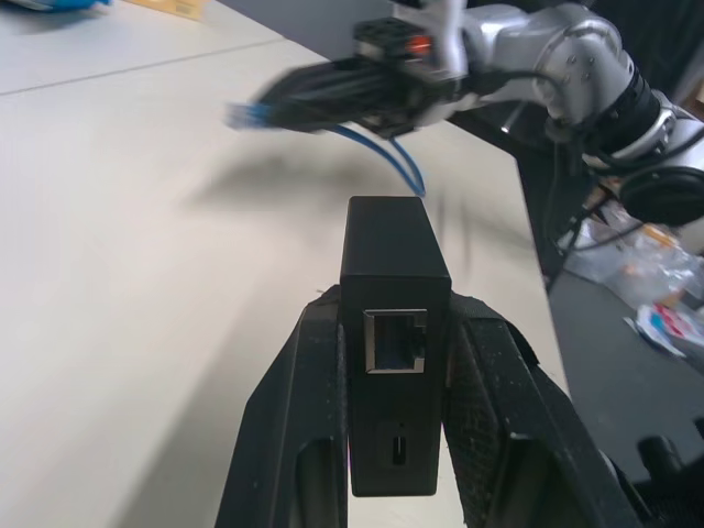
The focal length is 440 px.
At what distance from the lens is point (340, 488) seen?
2.40 inches

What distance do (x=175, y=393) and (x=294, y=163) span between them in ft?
0.749

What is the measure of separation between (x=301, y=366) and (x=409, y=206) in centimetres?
5.9

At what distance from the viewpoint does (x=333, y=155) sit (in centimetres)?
39.5

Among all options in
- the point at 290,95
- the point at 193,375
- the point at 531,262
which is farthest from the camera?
the point at 531,262

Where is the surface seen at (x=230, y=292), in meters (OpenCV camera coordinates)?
(-0.062, 0.013, 0.220)

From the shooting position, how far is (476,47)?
28.0 cm

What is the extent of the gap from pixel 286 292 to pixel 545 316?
208 millimetres

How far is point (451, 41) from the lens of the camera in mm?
260

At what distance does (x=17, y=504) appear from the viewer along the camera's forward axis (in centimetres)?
12.7

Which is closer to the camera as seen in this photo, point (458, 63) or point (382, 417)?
point (382, 417)

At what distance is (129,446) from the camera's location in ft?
0.491

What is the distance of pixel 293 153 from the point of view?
0.366 m

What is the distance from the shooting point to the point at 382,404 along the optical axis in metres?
0.084

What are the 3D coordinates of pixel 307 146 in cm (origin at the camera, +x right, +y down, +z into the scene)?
(-4.0, -10.7, 38.6)

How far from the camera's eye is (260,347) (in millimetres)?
202

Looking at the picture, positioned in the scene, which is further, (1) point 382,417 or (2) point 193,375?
(2) point 193,375

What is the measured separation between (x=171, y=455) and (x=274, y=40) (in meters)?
0.638

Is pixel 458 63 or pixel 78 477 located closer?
pixel 78 477

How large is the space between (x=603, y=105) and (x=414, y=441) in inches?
12.73

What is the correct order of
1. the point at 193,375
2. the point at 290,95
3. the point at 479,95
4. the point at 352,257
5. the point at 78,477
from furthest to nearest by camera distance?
the point at 479,95 → the point at 290,95 → the point at 193,375 → the point at 78,477 → the point at 352,257

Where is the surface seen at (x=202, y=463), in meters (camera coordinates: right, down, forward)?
(-0.053, 0.070, 0.153)

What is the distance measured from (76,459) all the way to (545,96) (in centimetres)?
34.3
